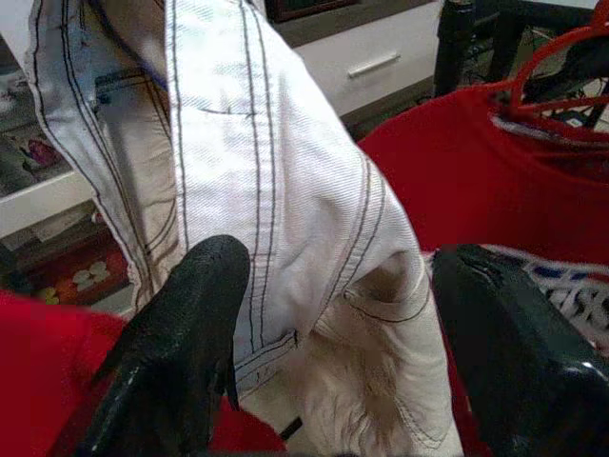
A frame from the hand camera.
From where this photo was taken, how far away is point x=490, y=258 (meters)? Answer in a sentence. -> Relative to the camera, point x=490, y=258 sits at a depth of 0.085 meters.
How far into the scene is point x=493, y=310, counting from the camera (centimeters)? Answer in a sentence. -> Seen from the camera, point x=493, y=310 lies at a depth of 7.4 centimeters.
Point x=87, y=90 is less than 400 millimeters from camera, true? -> Yep.
